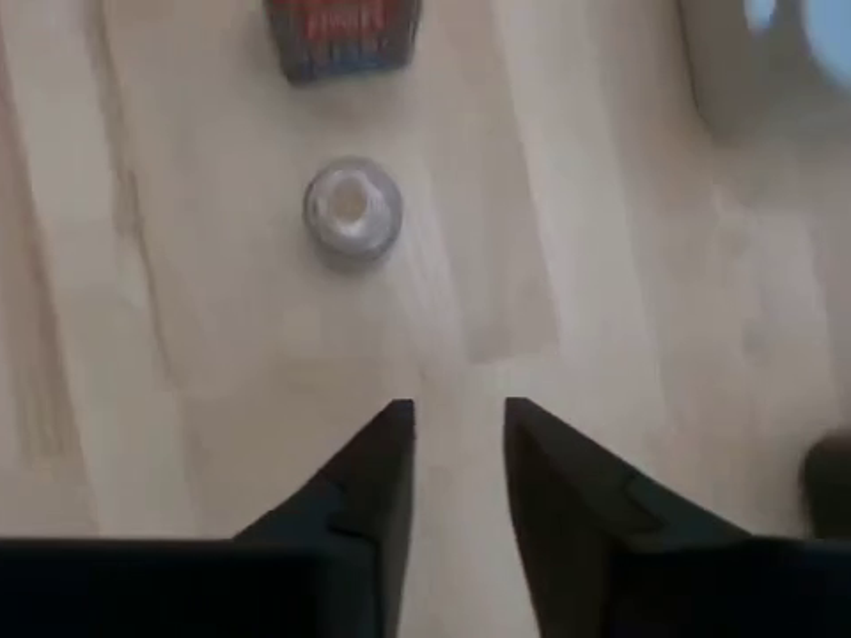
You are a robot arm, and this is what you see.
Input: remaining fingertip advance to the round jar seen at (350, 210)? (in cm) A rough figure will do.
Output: 13
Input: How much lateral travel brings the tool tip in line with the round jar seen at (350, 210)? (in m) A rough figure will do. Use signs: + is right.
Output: -0.03
